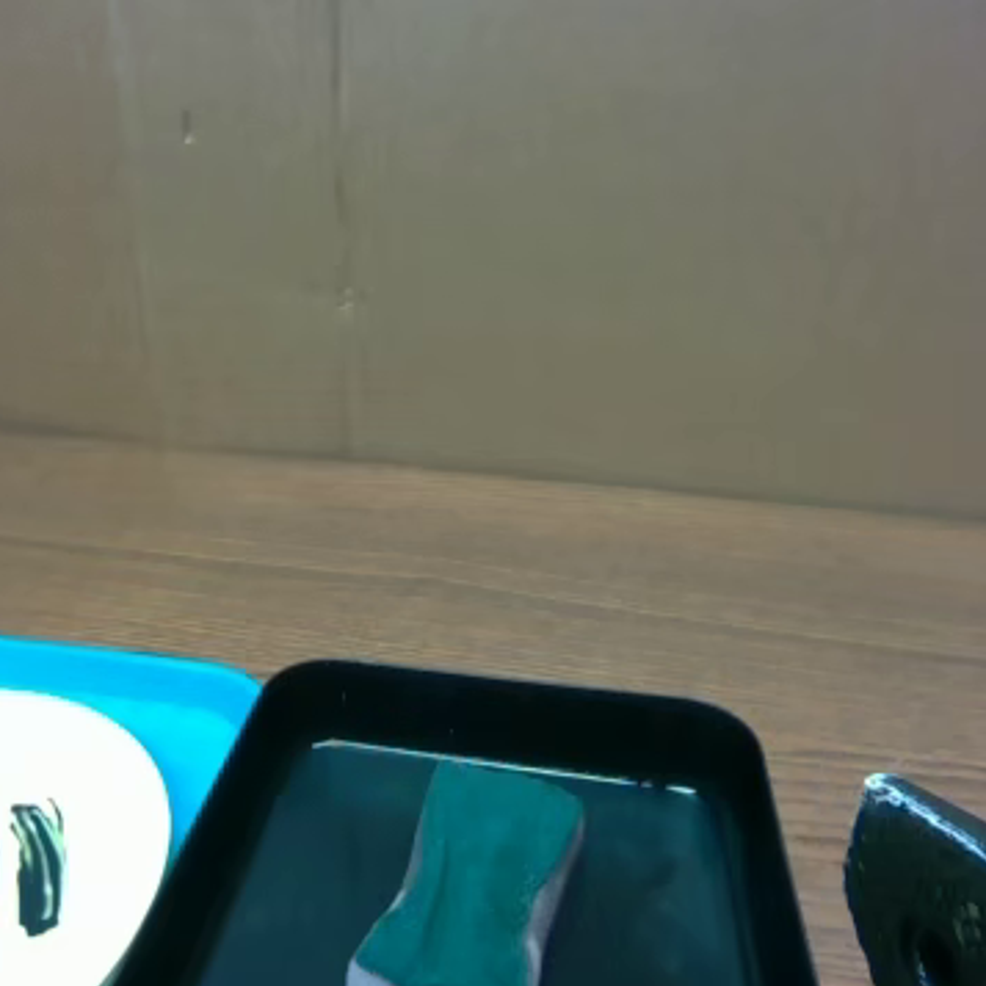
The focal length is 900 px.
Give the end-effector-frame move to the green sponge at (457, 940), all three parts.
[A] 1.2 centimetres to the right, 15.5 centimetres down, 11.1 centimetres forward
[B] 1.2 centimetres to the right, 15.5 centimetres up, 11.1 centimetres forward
A
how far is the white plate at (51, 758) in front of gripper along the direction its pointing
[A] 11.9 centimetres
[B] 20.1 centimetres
B
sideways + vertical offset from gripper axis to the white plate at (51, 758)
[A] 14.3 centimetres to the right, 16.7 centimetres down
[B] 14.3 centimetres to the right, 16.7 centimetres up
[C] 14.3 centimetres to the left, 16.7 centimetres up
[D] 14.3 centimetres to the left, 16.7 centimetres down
D
